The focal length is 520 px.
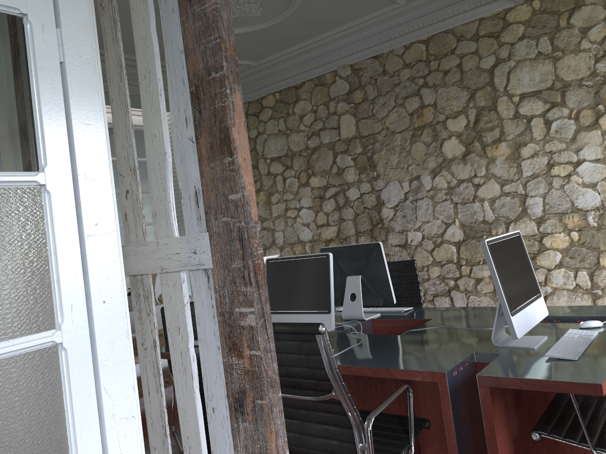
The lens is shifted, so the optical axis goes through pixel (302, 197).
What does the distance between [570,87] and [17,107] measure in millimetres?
3476

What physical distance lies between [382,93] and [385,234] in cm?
123

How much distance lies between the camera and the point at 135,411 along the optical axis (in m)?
1.55

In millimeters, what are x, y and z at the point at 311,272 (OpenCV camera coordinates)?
(48, 413, 2904)

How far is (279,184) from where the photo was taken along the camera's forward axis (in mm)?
5337

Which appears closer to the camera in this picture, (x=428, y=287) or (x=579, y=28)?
(x=579, y=28)

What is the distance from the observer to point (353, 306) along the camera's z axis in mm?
3382

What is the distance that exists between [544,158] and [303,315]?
2147 millimetres

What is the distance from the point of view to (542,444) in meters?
2.63

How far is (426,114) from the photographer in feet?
14.1

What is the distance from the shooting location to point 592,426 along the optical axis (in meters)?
2.02

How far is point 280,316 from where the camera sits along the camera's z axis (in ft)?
9.86

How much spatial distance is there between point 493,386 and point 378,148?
290 centimetres

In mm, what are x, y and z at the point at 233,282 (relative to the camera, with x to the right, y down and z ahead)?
(-220, 267, 1655)

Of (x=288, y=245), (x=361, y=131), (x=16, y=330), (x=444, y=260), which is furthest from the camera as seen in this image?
(x=288, y=245)

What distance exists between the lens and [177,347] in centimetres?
186

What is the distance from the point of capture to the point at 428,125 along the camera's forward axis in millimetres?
4308

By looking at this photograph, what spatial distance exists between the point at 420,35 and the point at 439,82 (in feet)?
1.38

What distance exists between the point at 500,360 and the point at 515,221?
79.3 inches

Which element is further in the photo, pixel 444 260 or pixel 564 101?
pixel 444 260

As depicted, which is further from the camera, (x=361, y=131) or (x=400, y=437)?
(x=361, y=131)

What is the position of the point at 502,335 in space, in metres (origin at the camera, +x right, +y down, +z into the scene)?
(0.92, 0.64, 2.42)

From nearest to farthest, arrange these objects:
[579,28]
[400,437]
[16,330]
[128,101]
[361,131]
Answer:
[16,330] < [128,101] < [400,437] < [579,28] < [361,131]
